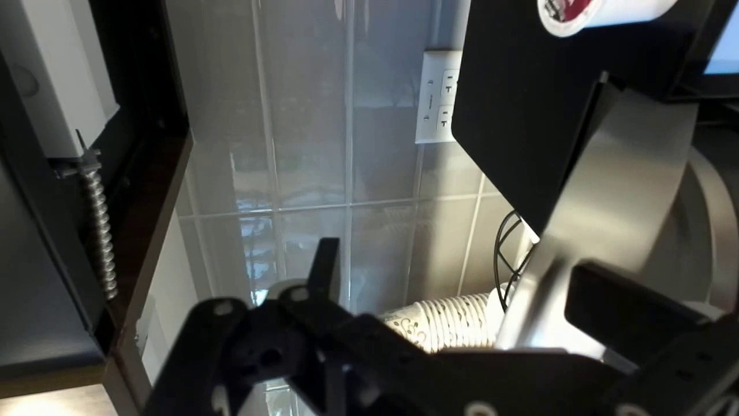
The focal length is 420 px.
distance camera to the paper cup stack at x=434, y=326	612 mm
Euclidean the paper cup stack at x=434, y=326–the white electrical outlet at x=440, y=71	352 mm
